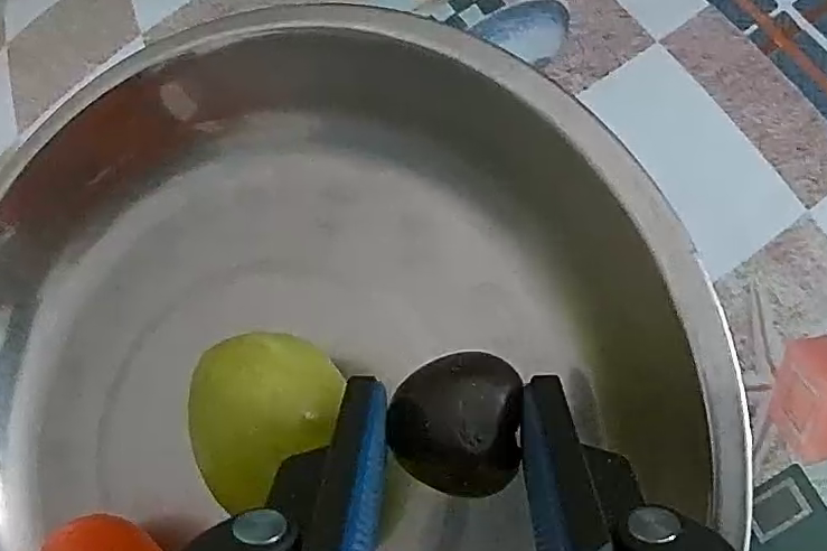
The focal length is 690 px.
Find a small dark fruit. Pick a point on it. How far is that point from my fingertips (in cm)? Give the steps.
Where the fingertips would meet: pixel (452, 410), depth: about 12.9 cm
Small dark fruit: pixel (459, 409), depth: about 11.8 cm
Ahead = object depth - fingertip depth = 11.8 - 12.9 = -1.1 cm
Right of the fingertips: about 0.1 cm
Down from the fingertips: about -0.3 cm
Straight-line distance = sqrt(ahead^2 + right^2 + down^2) = sqrt((-1.1)^2 + 0.1^2 + (-0.3)^2) = 1.1 cm
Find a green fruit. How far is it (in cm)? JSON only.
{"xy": [266, 393], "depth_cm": 13.5}
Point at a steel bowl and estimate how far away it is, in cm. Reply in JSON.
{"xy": [366, 181], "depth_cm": 18.2}
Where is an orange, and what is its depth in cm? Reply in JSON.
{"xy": [104, 545], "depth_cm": 14.0}
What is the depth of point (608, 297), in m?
0.142
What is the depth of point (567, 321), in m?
0.153
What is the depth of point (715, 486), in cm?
10.8
